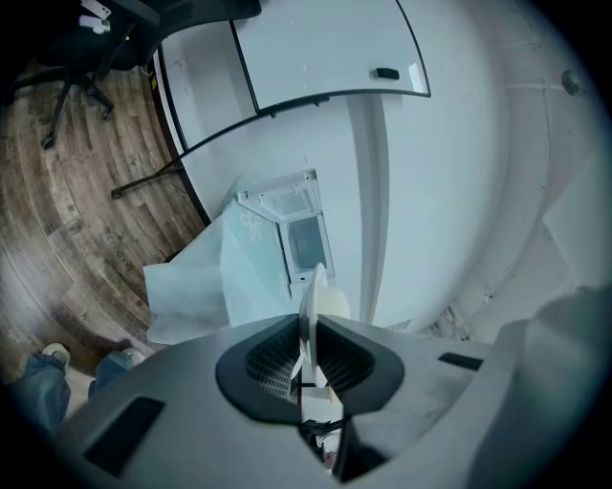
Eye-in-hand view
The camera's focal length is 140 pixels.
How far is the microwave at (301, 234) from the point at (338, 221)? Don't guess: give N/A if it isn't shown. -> The distance of the microwave at (301, 234) from the point at (338, 221) is about 47.1cm.
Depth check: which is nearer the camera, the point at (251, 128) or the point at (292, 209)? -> Of the point at (251, 128) and the point at (292, 209), nearest the camera position is the point at (292, 209).
